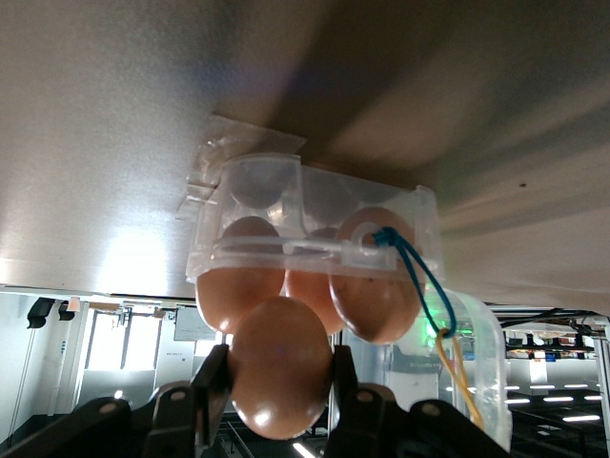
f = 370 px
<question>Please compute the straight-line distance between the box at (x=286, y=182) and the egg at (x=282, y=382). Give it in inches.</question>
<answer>2.8</answer>
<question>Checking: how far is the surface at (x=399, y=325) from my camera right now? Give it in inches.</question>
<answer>5.6</answer>
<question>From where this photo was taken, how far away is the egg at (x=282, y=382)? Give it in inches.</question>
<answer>5.3</answer>
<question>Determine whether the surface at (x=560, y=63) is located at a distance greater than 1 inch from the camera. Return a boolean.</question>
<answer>True</answer>
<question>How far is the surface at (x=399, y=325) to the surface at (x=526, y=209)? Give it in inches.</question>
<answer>3.3</answer>
